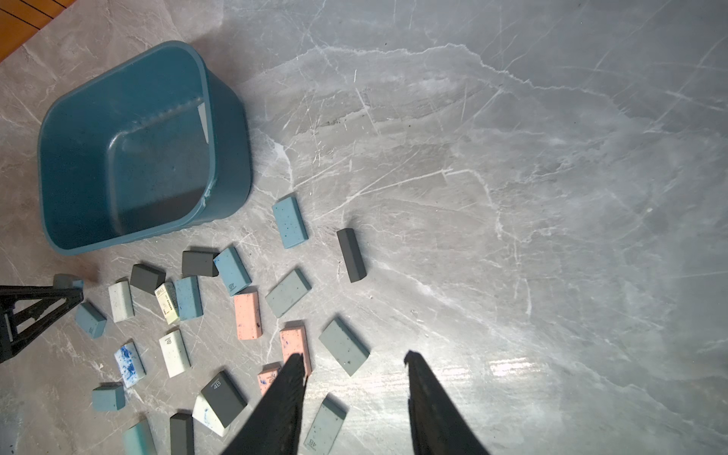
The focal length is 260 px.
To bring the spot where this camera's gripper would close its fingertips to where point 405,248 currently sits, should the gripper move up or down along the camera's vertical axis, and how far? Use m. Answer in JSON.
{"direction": "up", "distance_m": 0.028}

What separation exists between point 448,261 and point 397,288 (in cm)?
5.1

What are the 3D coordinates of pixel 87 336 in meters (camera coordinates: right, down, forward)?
(-0.372, 0.148, 0.353)

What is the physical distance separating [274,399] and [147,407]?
1.251 feet

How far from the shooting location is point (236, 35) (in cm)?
29.8

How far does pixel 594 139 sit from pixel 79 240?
20.37 inches

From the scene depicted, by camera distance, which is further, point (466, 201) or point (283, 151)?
point (283, 151)

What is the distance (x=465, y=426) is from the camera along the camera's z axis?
0.206 feet

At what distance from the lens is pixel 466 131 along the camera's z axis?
0.733 feet

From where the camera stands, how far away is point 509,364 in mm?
208

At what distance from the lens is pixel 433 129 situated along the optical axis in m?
0.23

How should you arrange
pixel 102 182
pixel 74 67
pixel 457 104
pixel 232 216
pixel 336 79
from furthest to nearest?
1. pixel 74 67
2. pixel 102 182
3. pixel 232 216
4. pixel 336 79
5. pixel 457 104

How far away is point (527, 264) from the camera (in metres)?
0.21

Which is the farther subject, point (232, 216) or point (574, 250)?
point (232, 216)

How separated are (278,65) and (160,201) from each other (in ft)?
0.70

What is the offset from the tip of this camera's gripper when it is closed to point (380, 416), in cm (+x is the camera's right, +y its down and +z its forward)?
(2.2, 11.7, 14.1)

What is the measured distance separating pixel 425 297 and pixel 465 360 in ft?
0.19

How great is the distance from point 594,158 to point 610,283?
0.291 feet

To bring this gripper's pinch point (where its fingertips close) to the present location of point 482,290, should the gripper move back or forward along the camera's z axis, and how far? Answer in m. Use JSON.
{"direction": "forward", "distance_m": 0.120}

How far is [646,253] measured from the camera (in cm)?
18.6

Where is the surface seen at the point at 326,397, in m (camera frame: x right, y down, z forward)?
(-0.029, 0.161, 0.252)

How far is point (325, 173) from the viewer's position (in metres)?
0.26

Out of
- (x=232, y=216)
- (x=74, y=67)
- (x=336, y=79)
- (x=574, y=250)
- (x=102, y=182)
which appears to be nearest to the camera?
(x=574, y=250)

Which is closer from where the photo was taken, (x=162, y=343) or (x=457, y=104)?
(x=457, y=104)

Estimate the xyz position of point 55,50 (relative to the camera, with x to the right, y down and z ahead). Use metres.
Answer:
(-0.472, -0.251, 0.399)

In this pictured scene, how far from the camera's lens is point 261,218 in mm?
280

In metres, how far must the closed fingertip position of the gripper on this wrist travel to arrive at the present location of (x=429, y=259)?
0.15
